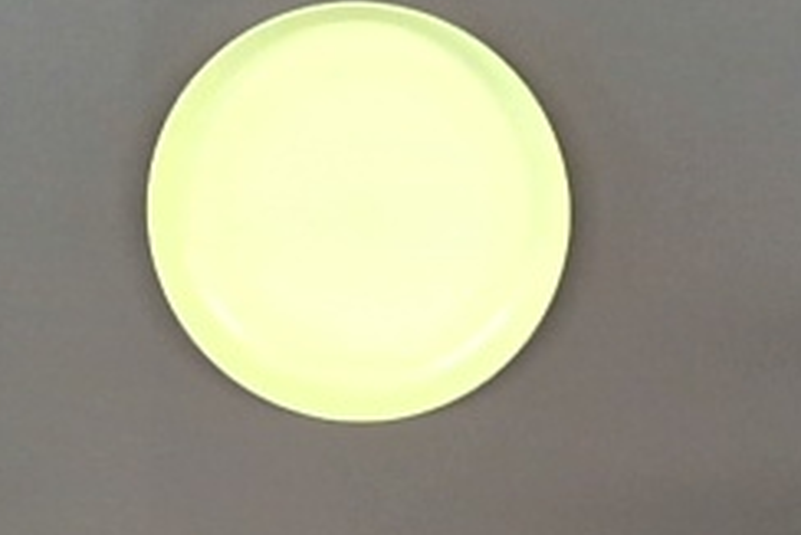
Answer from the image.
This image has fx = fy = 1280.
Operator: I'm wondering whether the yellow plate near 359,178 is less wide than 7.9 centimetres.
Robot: No.
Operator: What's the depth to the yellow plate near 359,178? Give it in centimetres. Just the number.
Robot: 56.2
